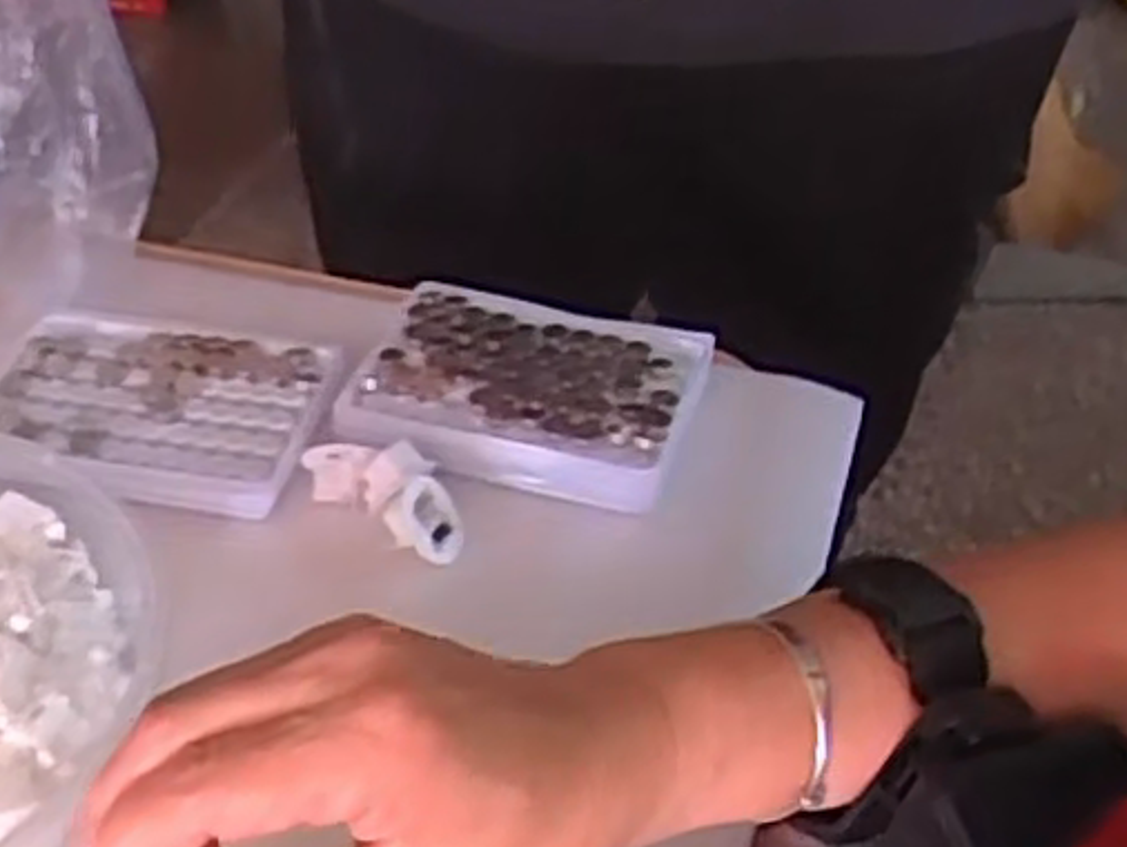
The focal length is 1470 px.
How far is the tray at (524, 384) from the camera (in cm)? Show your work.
Edge pixels: (361, 360), (687, 428)
True span ≈ 13.1 cm
Span in the image = √((687 − 361)² + (428 − 360)²) = 333 px
Depth = focal length × true span / span in the image = 1470 × 13.1 / 333 = 57.8 cm
